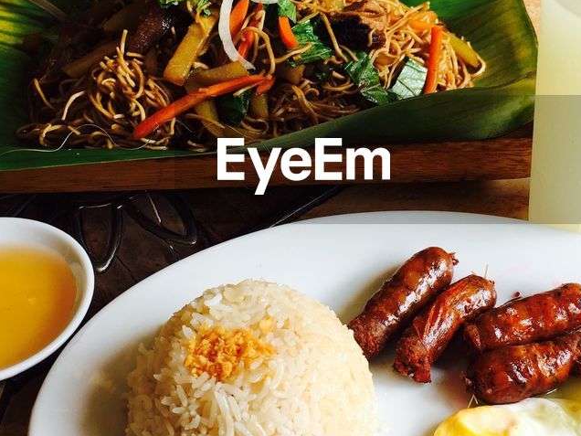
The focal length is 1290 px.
(1) In terms of distance to the camera, which is greater: the grilled sausage link at pixel [540, 364] or the sliced vegetable at pixel [192, 103]? Use a full sentence.
Solution: Looking at the grilled sausage link at pixel [540, 364] and the sliced vegetable at pixel [192, 103], the one further back is the sliced vegetable.
